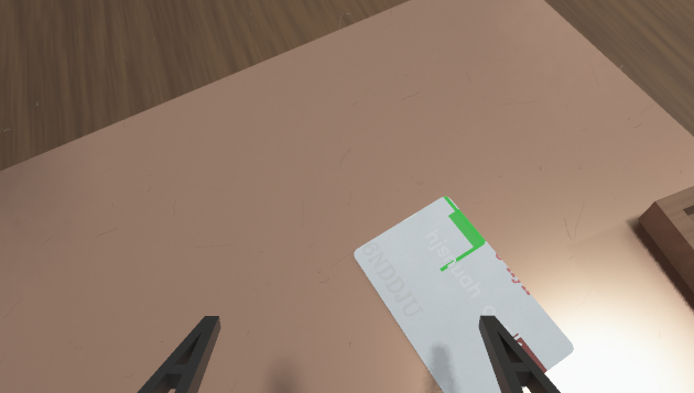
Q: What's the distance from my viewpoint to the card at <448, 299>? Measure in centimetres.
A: 19.6 cm
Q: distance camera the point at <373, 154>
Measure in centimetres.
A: 23.8 cm
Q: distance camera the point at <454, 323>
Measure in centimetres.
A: 19.1 cm
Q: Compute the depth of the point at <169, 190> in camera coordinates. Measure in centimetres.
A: 24.3 cm
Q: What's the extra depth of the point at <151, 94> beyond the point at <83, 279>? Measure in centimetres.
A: 5.5 cm
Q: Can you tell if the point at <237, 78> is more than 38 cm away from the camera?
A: No
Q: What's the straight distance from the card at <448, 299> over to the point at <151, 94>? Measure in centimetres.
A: 20.9 cm
